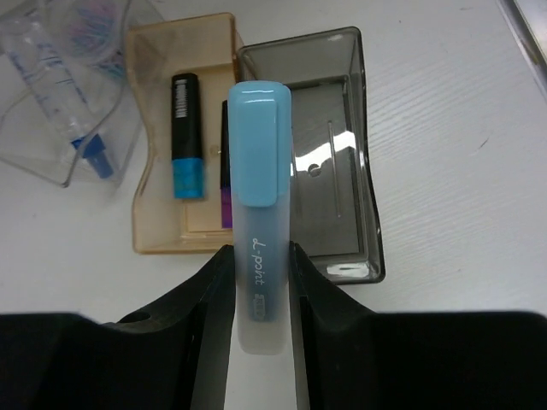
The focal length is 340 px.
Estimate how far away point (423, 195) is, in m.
0.26
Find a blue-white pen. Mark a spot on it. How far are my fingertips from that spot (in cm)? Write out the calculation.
Where the fingertips would meet: pixel (263, 251), depth ≈ 14.9 cm
Blue-white pen: pixel (259, 104), depth ≈ 11.6 cm
Forward = object depth − fingertip depth = 11.6 − 14.9 = -3.3 cm
Right of the fingertips ≈ 0.0 cm
Down from the fingertips ≈ -5.5 cm
Distance = √(forward² + right² + down²) = √((-3.3)² + 0.0² + (-5.5)²) = 6.4 cm
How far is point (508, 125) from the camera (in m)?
0.25
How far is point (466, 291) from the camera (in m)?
0.26
